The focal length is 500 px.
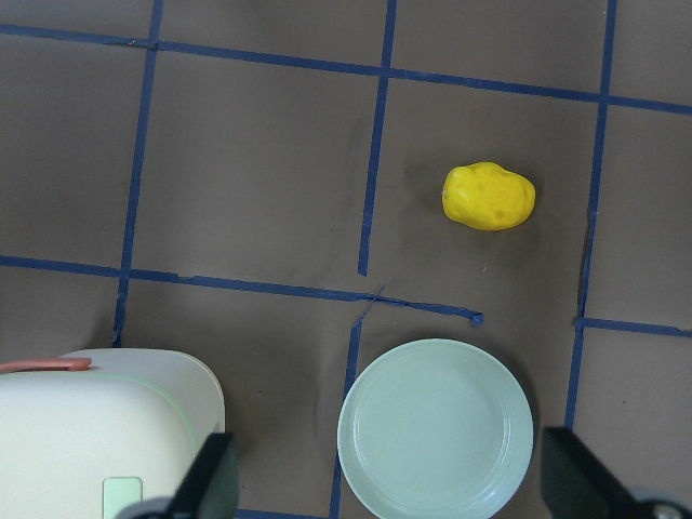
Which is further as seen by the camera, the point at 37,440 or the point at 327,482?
the point at 327,482

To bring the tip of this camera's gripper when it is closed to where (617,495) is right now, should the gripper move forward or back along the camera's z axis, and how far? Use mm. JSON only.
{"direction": "back", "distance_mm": 49}

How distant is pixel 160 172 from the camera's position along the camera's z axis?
1.696 ft

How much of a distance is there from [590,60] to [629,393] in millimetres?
357

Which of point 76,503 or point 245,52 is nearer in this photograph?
point 76,503

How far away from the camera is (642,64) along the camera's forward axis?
0.53 metres

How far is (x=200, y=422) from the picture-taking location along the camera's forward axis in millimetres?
395

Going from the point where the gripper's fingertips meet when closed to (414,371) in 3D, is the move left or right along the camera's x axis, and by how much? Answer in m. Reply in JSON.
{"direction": "right", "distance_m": 0.053}

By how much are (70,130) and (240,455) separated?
380 millimetres

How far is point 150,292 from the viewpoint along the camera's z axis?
517 millimetres

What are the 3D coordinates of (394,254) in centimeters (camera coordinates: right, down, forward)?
(4.4, -0.2, 52.4)

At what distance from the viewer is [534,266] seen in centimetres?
52.8

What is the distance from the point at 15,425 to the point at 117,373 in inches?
2.74

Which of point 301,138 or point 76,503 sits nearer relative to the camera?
point 76,503

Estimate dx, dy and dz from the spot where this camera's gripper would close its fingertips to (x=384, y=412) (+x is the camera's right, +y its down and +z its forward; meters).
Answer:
(0.022, 0.100, 0.352)

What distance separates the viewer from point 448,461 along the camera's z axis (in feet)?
1.69

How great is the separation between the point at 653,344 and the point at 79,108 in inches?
25.67

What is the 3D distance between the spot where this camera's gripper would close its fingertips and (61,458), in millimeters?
282

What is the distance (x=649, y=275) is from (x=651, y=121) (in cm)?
16.4

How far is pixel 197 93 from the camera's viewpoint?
0.52 meters

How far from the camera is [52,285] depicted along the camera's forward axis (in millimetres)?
515

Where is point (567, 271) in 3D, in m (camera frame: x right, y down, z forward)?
(0.227, 0.017, 0.529)

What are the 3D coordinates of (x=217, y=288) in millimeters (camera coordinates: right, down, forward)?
(-140, 33, 519)

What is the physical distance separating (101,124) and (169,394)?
30.4 centimetres

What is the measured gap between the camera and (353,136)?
0.52 meters
